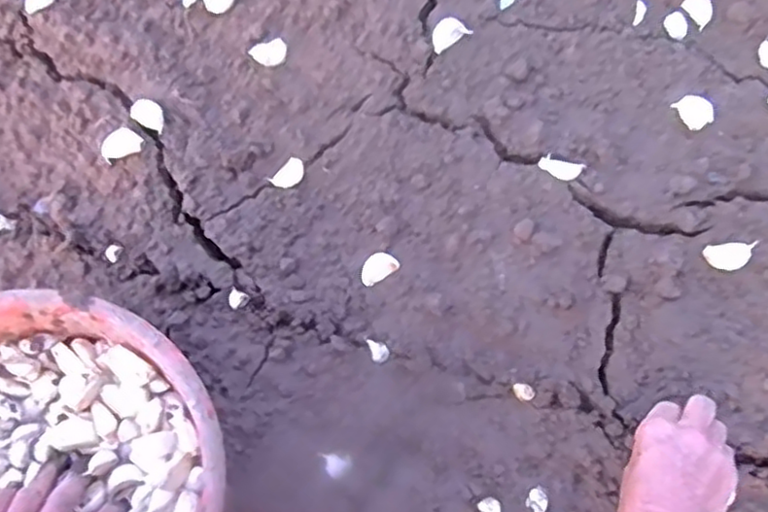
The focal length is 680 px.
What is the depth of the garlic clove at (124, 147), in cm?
61.5
